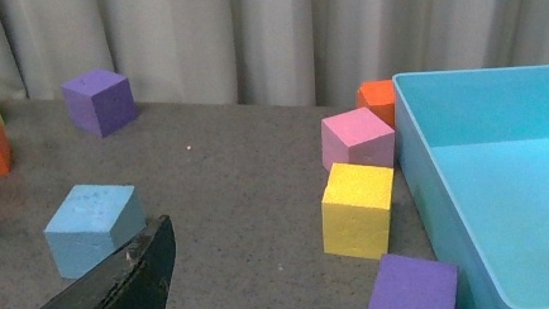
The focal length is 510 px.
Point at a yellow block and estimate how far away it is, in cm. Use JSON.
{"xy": [356, 205], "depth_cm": 42.8}
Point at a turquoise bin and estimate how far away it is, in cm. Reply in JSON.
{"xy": [515, 155], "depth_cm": 60.5}
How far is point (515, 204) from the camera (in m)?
0.526
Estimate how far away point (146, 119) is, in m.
0.681
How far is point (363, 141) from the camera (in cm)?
52.4
